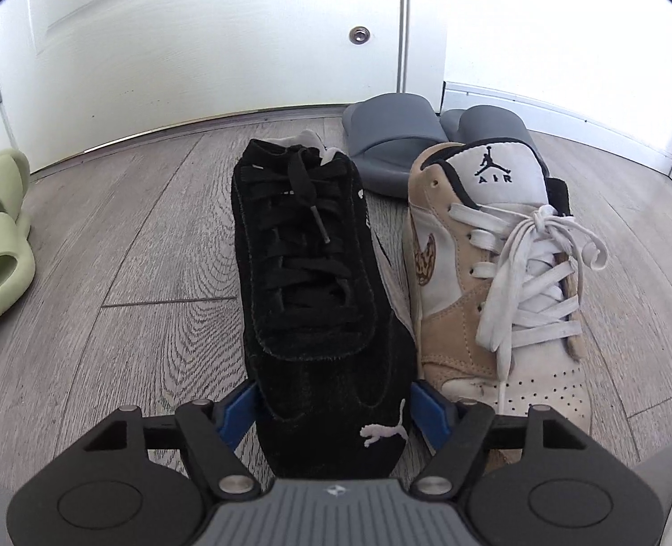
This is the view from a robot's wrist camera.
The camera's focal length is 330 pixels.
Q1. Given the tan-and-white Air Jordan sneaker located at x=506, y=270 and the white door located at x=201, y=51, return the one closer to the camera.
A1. The tan-and-white Air Jordan sneaker.

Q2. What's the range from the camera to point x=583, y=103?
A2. Around 46.2 cm.

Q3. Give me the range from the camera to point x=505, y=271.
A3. Around 13.9 cm.

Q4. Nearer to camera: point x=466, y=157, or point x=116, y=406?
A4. Point x=116, y=406.

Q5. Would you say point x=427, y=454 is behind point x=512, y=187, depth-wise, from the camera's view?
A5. Nope.

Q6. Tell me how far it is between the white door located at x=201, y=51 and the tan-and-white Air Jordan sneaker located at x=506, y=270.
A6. Around 52.1 cm.

